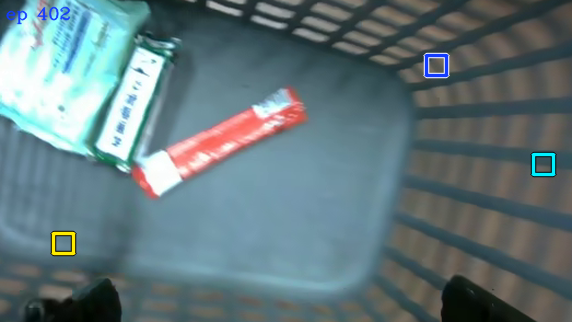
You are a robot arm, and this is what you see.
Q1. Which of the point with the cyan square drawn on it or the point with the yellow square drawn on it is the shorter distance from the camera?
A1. the point with the cyan square drawn on it

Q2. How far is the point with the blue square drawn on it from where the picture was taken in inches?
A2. 11.1 inches

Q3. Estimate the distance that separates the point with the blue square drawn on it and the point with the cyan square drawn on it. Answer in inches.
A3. 4.4 inches

